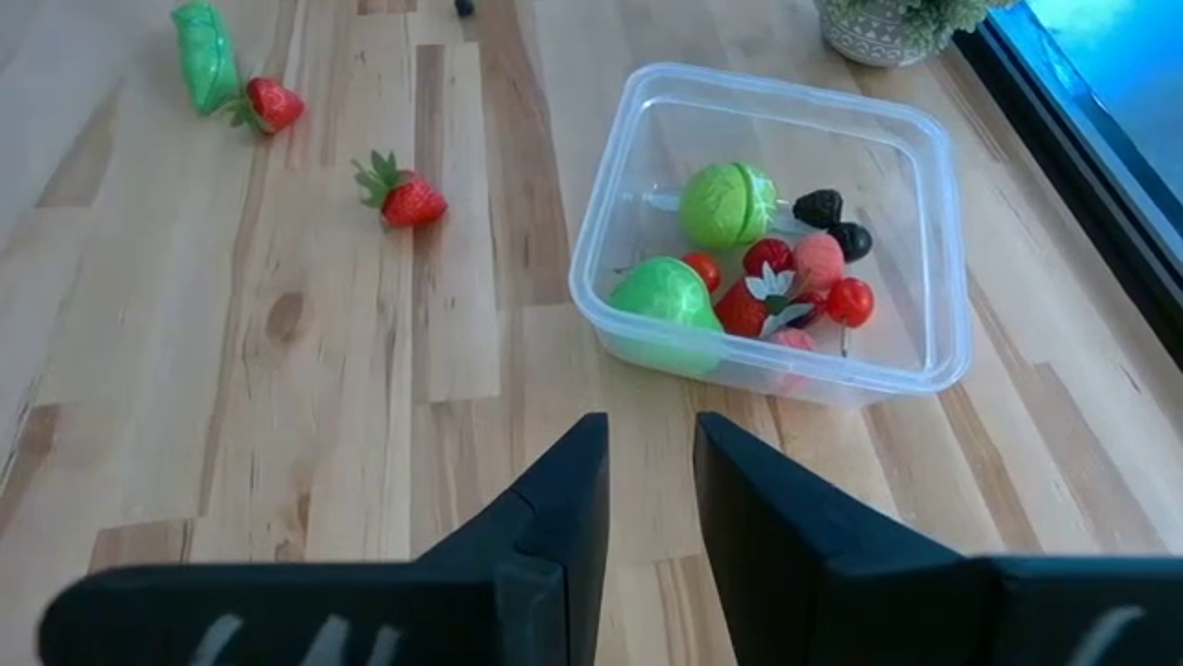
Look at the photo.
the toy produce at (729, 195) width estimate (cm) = 5
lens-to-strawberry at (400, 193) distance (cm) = 33
